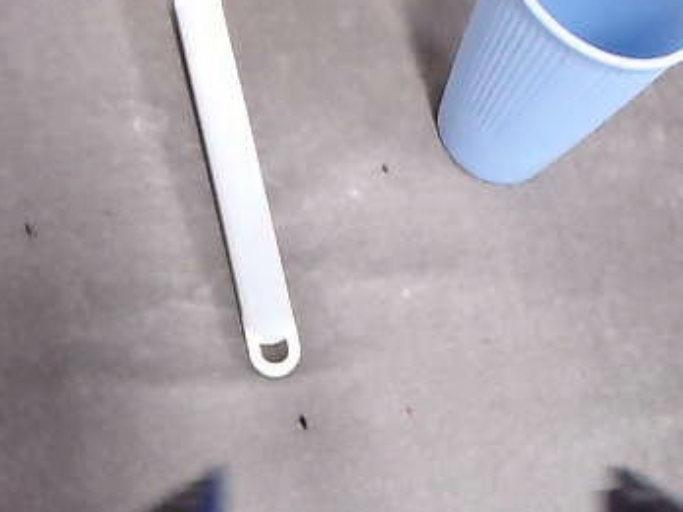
The 3D distance between the spot at pixel (75,150) and the spot at pixel (603,283) comes to 23 cm.
Checking the spot at pixel (350,314) against the spot at pixel (630,509), the one with less depth is the spot at pixel (630,509).
Relative to the camera, the spot at pixel (603,283) sits at a depth of 40 cm.
The Euclidean distance from the spot at pixel (350,314) to the spot at pixel (132,358) measures 9 cm.
Measured in 3D, the distance from the spot at pixel (346,216) to the spot at pixel (630,509) is 27 cm.
Seen from the camera, the spot at pixel (438,397) lies at a depth of 35 cm.
